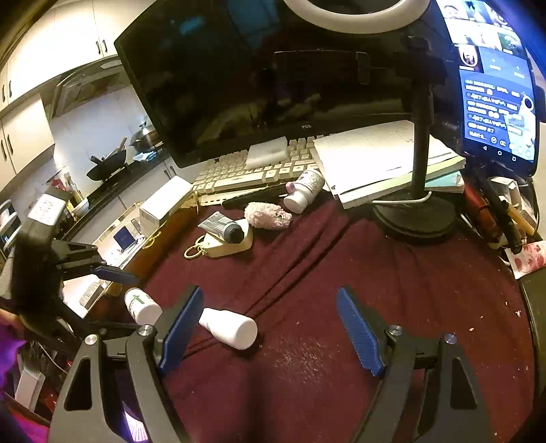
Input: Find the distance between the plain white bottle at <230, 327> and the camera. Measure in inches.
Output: Roughly 5.5 in.
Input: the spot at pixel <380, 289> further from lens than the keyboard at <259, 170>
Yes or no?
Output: no
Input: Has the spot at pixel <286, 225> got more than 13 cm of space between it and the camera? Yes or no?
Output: yes
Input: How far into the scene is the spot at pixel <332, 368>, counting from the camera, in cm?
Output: It's roughly 11.9 cm from the lens.
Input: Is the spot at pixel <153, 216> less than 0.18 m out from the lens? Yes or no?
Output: no
